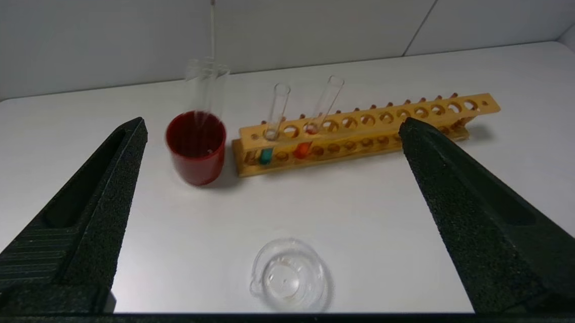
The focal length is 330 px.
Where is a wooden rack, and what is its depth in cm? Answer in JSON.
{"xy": [373, 127], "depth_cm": 47.9}
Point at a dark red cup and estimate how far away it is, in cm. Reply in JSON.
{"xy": [195, 147], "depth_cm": 50.6}
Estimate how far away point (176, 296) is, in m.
0.41
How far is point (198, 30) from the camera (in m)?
0.54
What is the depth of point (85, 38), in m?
0.51
